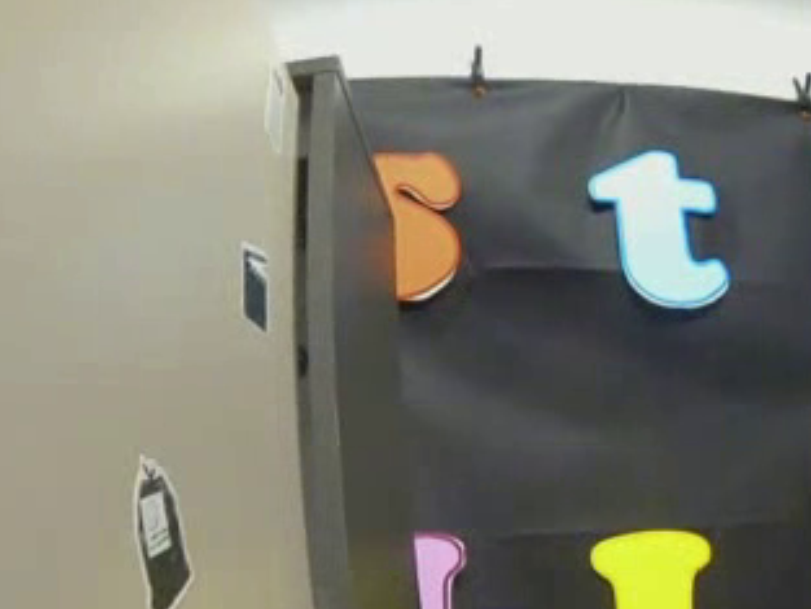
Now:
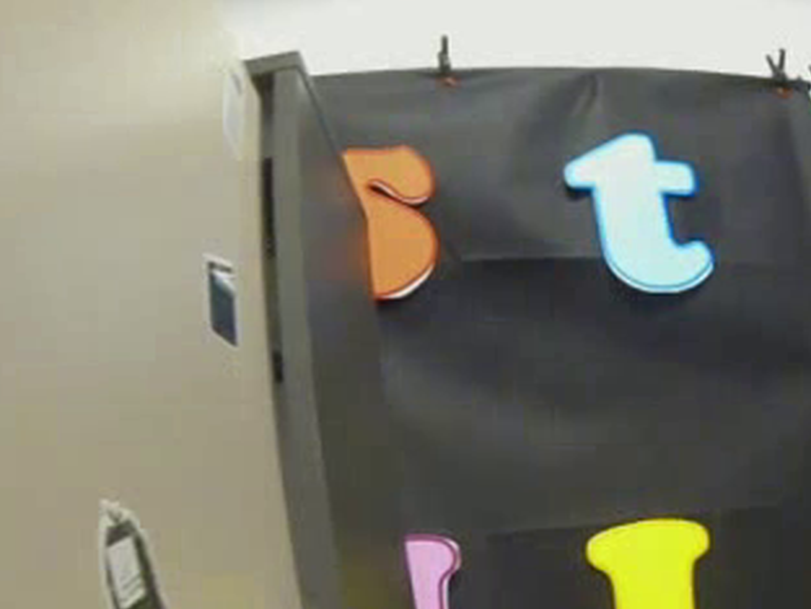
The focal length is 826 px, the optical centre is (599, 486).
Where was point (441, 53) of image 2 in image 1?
[474, 63]
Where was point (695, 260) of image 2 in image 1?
[712, 277]
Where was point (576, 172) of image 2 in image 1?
[599, 185]
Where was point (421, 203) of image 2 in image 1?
[446, 209]
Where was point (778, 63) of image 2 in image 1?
[804, 87]
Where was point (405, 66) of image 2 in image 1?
[437, 74]
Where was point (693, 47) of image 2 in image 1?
[720, 68]
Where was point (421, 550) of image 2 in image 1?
[428, 547]
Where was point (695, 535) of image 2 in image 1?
[698, 546]
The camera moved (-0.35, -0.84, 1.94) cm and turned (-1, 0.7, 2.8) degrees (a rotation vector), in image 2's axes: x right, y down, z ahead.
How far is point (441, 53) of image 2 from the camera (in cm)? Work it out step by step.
Same point in image 1: (474, 63)
Lens distortion: too large to triangulate
Estimated depth ≈ 108.1 cm
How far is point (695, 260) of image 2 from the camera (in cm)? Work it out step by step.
Same point in image 1: (712, 277)
Lens distortion: too large to triangulate
Estimated depth ≈ 113.1 cm
